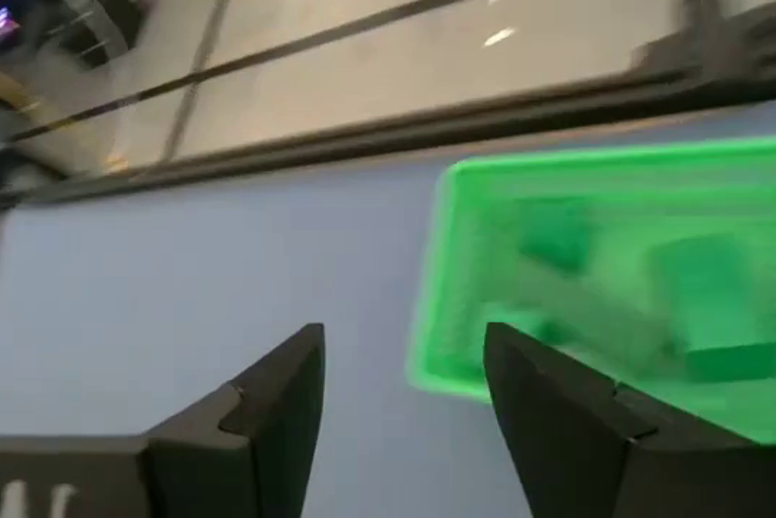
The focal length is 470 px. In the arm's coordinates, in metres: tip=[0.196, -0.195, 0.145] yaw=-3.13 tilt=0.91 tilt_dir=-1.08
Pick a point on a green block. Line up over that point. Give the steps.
Green block: pixel (733, 351)
Spot straight below the gripper: (537, 408)
Gap right in the image ≈ 0.080 m
Gap up in the image ≈ 0.013 m
Image right, in the arm's axes = (cos(yaw), sin(yaw)) = (cos(-3.13), sin(-3.13)) = (-1.000, -0.012)
Image up, in the arm's axes = (-sin(yaw), cos(yaw)) = (0.012, -1.000)
Move = gap right · image right + gap up · image up = 0.080 · (-1.000, -0.012) + 0.013 · (0.012, -1.000) = (-0.080, -0.014) m
New position = tip + move = (0.196, -0.195) + (-0.080, -0.014) = (0.116, -0.209) m
Distance to move = √((-0.080)² + (-0.014)²) = 0.081 m
Already lined up (within 0.02 m)? 0.081 ≥ 0.02, so no
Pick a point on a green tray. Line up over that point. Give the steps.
Green tray: pixel (634, 251)
Spot straight below the gripper: (537, 408)
Gap right in the image ≈ 0.058 m
Gap up in the image ≈ 0.069 m
Image right, in the arm's axes = (cos(yaw), sin(yaw)) = (cos(-3.13), sin(-3.13)) = (-1.000, -0.012)
Image up, in the arm's axes = (-sin(yaw), cos(yaw)) = (0.012, -1.000)
Move = gap right · image right + gap up · image up = 0.058 · (-1.000, -0.012) + 0.069 · (0.012, -1.000) = (-0.057, -0.070) m
New position = tip + move = (0.196, -0.195) + (-0.057, -0.070) = (0.139, -0.265) m
Distance to move = √((-0.057)² + (-0.070)²) = 0.090 m
Already lined up (within 0.02 m)? 0.090 ≥ 0.02, so no
